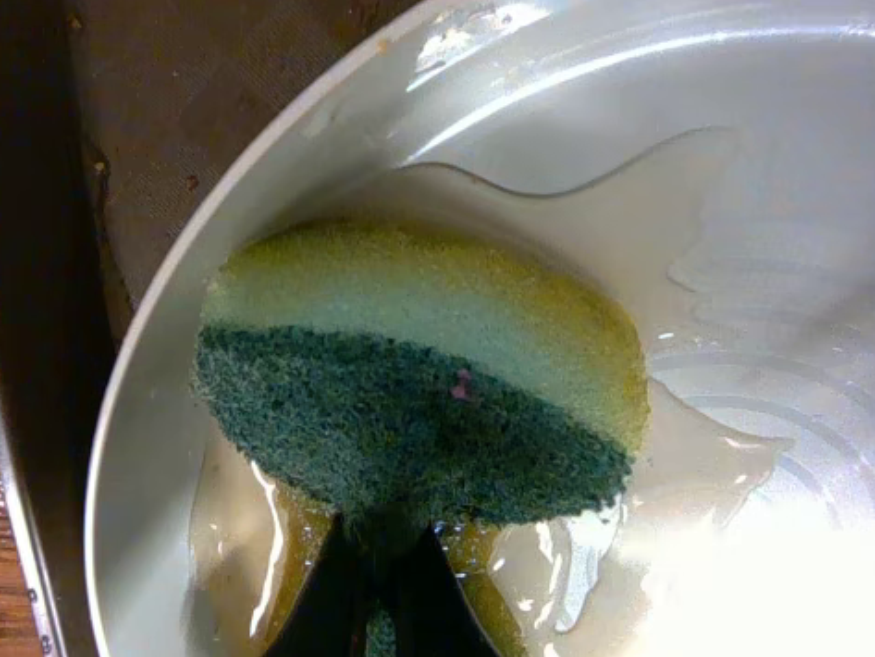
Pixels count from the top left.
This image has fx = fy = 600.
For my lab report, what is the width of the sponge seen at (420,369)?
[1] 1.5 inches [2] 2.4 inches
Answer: 1
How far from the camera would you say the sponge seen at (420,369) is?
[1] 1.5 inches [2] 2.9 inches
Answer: 2
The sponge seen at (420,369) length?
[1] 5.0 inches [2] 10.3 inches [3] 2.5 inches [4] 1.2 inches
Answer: 3
